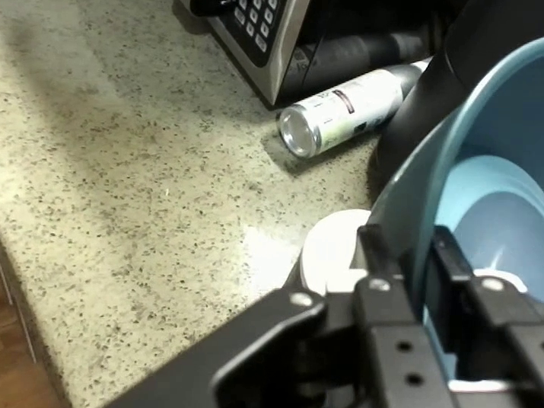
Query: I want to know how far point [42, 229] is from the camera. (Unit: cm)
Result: 44.1 centimetres
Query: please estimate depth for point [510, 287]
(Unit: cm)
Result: 12.6 centimetres
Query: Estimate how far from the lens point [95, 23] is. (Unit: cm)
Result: 58.1 centimetres
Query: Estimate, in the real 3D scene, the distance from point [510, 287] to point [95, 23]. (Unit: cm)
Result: 55.0 centimetres
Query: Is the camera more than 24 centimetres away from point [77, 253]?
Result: Yes
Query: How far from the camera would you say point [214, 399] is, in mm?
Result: 93 millimetres
